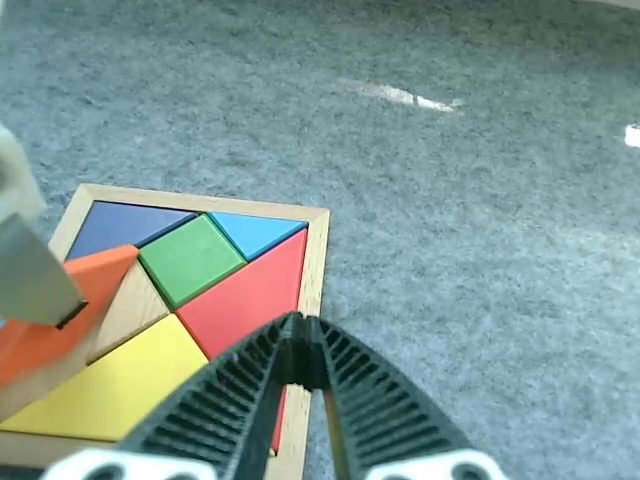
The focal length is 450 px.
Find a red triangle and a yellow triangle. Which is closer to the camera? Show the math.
Red triangle: pixel (261, 292), depth ≈ 18.9 cm
Yellow triangle: pixel (101, 402), depth ≈ 16.0 cm
Compare the depths: 16.0 < 18.9
Closer to the camera: yellow triangle
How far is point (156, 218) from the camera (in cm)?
20.6
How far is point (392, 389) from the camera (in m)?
0.092
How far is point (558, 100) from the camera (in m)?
0.290
